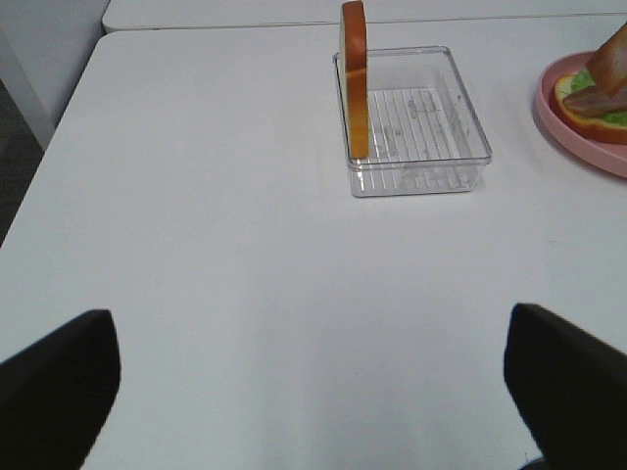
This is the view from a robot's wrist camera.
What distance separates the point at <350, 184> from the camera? about 0.494m
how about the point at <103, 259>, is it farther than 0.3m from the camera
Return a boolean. true
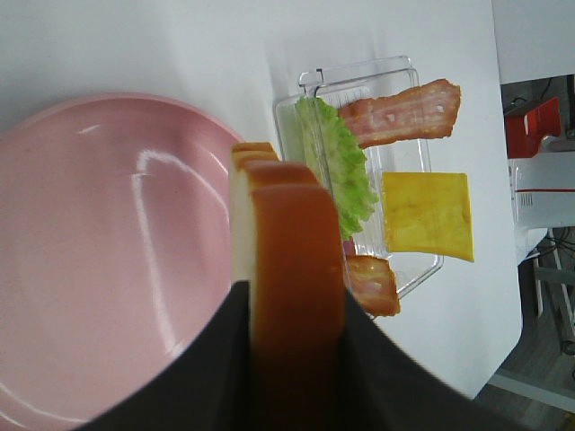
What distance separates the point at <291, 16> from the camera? about 0.358m
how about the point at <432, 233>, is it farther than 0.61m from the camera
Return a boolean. false
